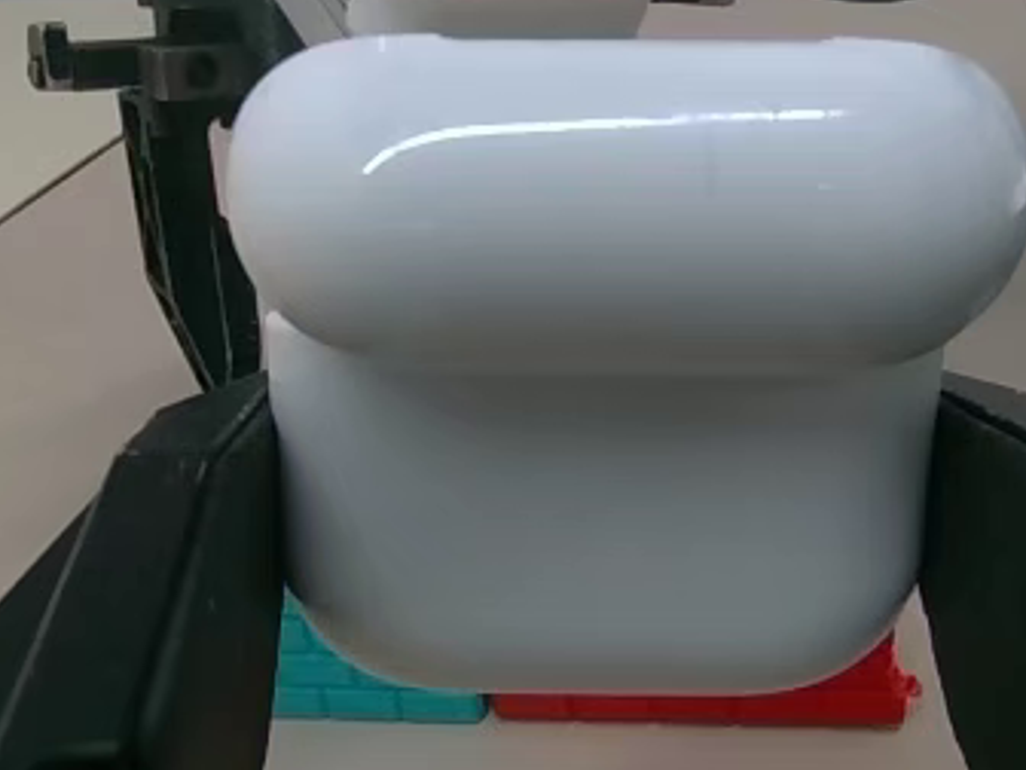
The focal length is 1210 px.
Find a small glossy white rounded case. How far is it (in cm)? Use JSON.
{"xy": [615, 307], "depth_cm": 7.2}
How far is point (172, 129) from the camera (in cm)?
21.5
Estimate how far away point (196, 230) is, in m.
0.22
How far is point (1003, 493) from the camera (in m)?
0.08
